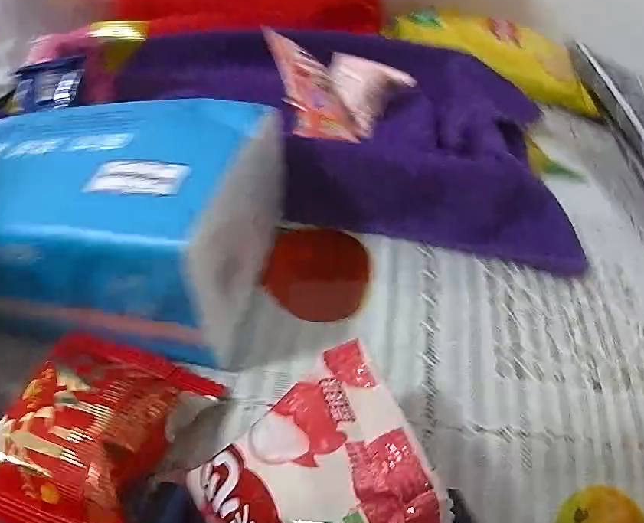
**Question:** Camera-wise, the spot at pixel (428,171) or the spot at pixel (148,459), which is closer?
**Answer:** spot at pixel (148,459)

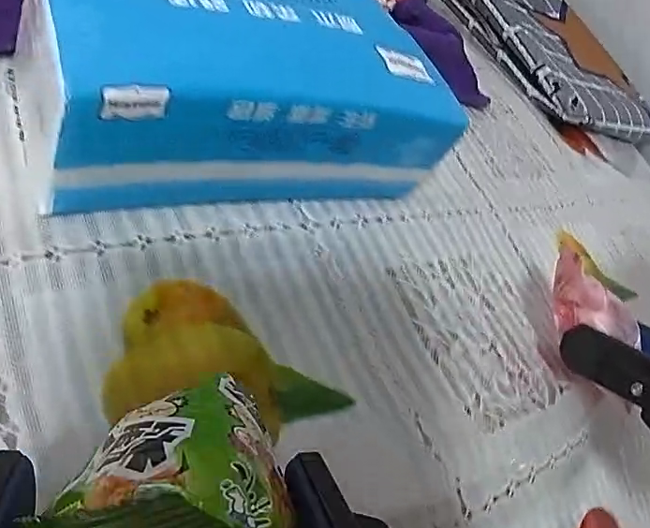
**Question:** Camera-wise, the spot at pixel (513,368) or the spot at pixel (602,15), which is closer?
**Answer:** spot at pixel (513,368)

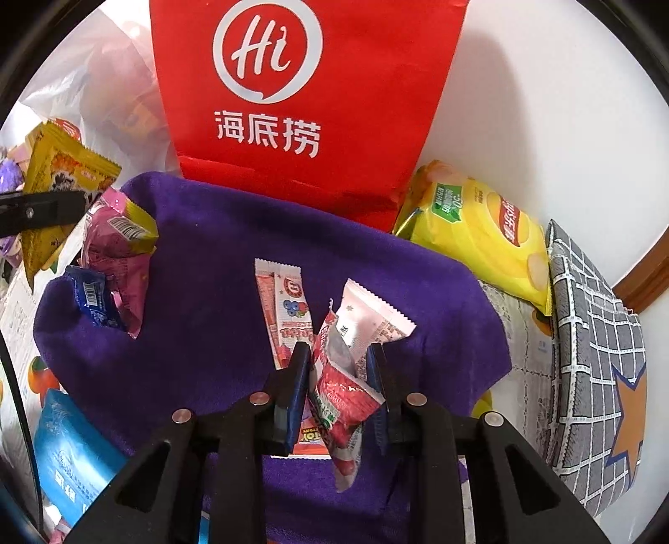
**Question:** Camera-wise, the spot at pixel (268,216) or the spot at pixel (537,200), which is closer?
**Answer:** spot at pixel (268,216)

